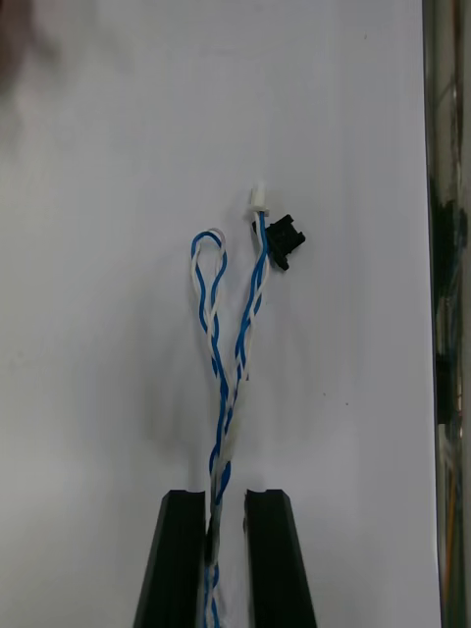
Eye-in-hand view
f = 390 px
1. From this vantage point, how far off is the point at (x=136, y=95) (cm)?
Approx. 10.3 centimeters
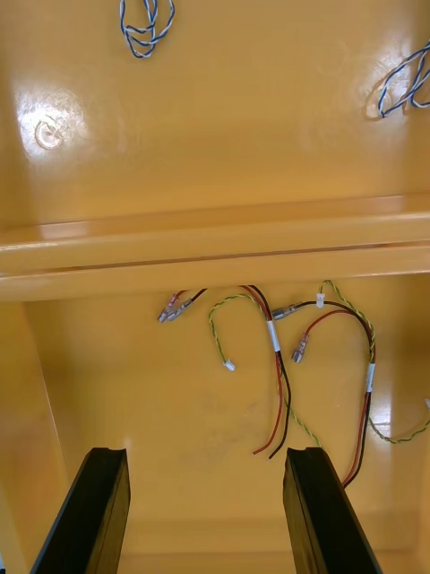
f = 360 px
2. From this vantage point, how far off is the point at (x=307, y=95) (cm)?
Approx. 21.2 centimeters
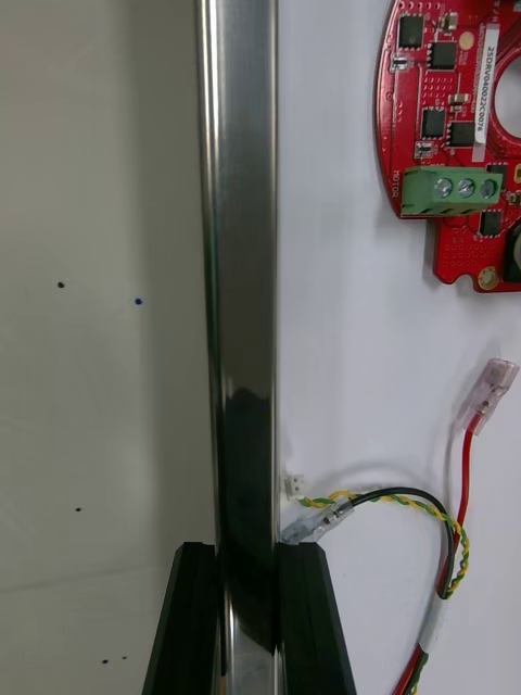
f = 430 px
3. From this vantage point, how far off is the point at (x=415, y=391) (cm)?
Approx. 13.7 centimeters
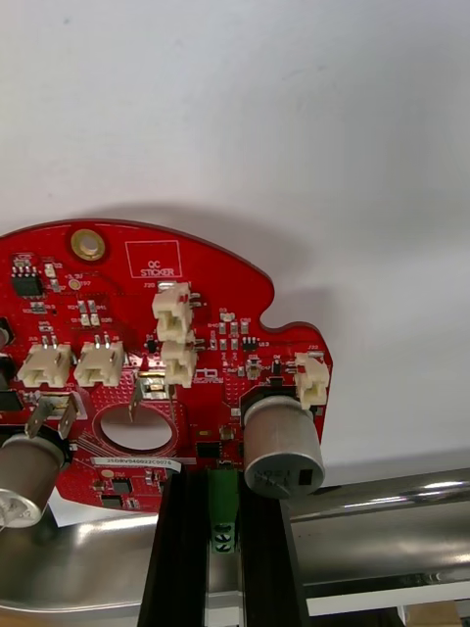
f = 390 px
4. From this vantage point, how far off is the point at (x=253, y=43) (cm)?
Approx. 6.7 centimeters
